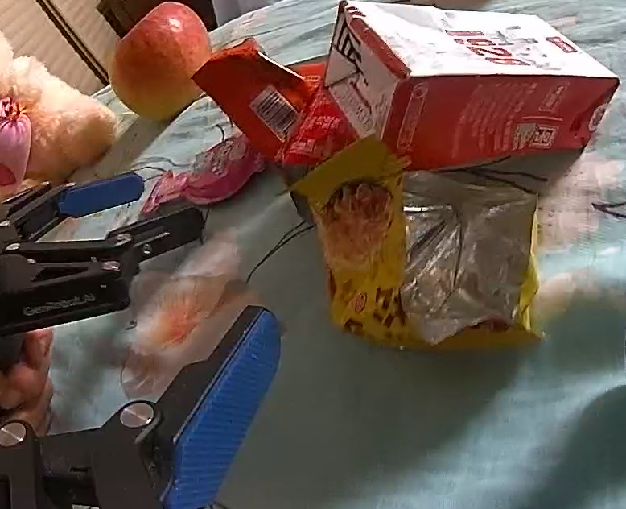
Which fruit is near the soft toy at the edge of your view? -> An apple is next to the soft toy.
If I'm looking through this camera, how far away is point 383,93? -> About 4.6 inches.
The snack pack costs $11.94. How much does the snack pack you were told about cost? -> It costs $11.94.
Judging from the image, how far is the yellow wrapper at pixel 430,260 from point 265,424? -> About 3.7 inches.
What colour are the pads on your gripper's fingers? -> The pads on my gripper's fingers are blue.
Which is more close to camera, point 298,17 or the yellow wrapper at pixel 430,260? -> The yellow wrapper at pixel 430,260.
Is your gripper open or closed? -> Open
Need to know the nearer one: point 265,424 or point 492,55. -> Point 492,55.
